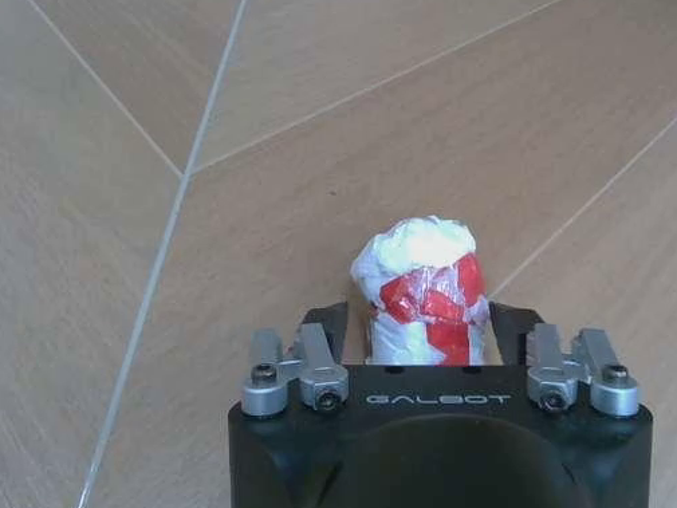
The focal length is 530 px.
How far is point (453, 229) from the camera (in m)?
0.21
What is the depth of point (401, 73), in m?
0.35
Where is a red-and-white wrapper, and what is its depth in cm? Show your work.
Location: (417, 270)
Endpoints: (373, 305), (483, 283)
Span in pixels = √((483 - 373)² + (305 - 283)²) = 112 px
True span ≈ 4.6 cm
Depth = focal length × true span / span in pixels = 530 × 4.6 / 112 = 21.8 cm
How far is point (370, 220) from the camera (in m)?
0.27
